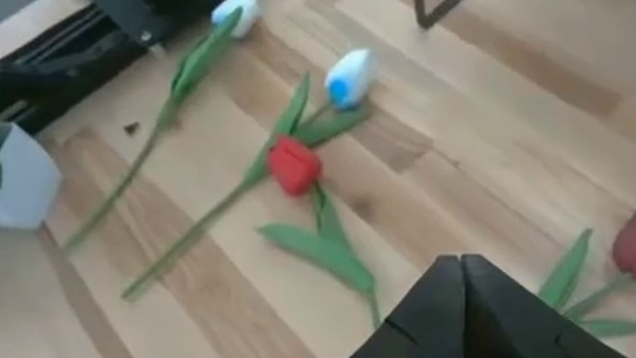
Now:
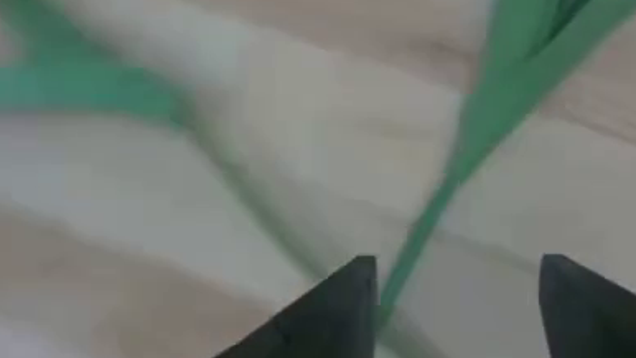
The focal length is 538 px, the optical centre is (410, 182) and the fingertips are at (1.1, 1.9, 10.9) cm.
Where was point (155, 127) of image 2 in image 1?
[351, 289]
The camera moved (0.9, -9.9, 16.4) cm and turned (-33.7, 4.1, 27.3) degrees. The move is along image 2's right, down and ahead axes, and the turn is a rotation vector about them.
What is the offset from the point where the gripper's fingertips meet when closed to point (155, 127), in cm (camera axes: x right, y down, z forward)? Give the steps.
Match in image 1: (351, 289)
Lens distortion: small
Corrected for the turn = (351, 289) rotated by (33.7, -4.1, -27.3) degrees = (289, -1)
Shift in x = 289 - 155 = 134 px
Pixels from centre = 289 - 410 = -121 px
Depth = (focal length * move right - pixels from centre * move ahead) / shift = (538 * 0.9 - (-121) * 16.4) / 134 = (484.2 - (-1984.4)) / 134 = 2468.6 / 134 = 18.4 cm
Right of the camera = (x - centre x) * depth / focal length = (155 - 410) * 18.4 / 538 = -8.7 cm
Down from the camera = (y - centre y) * depth / focal length = (127 - 182) * 18.4 / 538 = -1.9 cm
From the fingertips = (right, down, depth) - fingertips = (-8.7, -1.9, 18.4) - (1.1, 1.9, 10.9) = (-9.8, -3.8, 7.5) cm
Between the fingers? no
